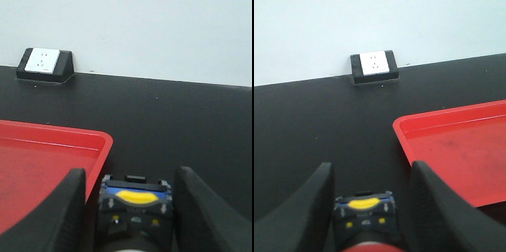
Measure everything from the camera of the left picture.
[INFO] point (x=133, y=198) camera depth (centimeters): 10.3
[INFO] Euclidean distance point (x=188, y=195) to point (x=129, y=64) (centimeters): 81.9
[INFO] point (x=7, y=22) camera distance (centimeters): 91.2
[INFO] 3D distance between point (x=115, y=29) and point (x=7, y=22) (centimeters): 33.8
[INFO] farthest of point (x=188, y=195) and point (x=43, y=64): point (x=43, y=64)
